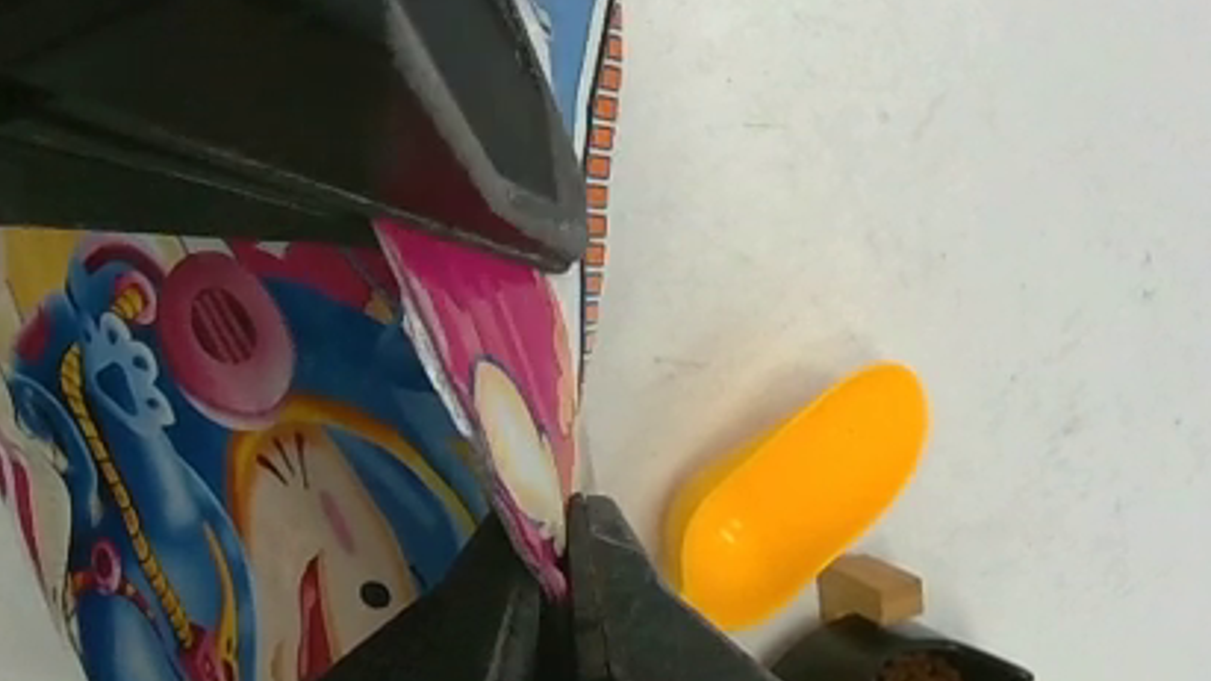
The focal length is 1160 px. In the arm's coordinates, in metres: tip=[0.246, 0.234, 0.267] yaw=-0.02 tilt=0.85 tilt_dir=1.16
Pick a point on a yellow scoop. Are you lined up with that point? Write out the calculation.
Yellow scoop: pixel (767, 517)
Spot straight below the gripper: (476, 469)
Offset right in the image ≈ 0.182 m
Offset up in the image ≈ -0.067 m
Image right, in the arm's axes = (cos(yaw), sin(yaw)) = (cos(-0.02), sin(-0.02)) = (1.000, -0.020)
Image up, in the arm's axes = (-sin(yaw), cos(yaw)) = (0.020, 1.000)
Move = offset right × image right + offset up × image up = 0.182 × (1.000, -0.020) + (-0.067) × (0.020, 1.000) = (0.181, -0.071) m
Goal = tip + move = (0.246, 0.234) + (0.181, -0.071) = (0.427, 0.163) m
Length of the move = √(0.181² + (-0.071)²) = 0.194 m
Lined up (within 0.02 m)? 0.194 ≥ 0.02, so no
